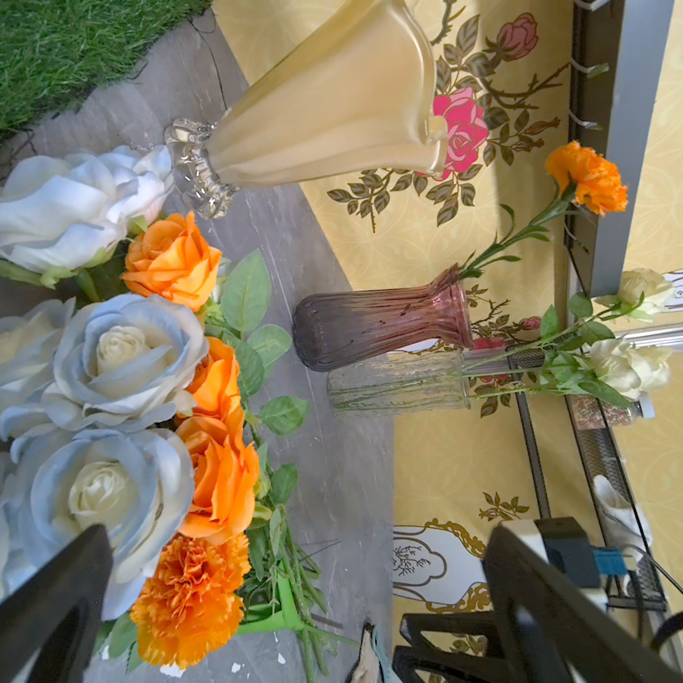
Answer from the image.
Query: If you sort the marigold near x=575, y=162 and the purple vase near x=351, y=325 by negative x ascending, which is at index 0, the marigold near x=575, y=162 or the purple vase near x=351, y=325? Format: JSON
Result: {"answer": "the marigold"}
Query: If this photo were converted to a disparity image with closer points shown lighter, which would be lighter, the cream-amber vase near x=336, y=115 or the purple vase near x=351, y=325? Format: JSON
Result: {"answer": "the cream-amber vase"}
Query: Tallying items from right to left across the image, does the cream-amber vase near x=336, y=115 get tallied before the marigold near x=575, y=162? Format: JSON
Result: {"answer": "no"}
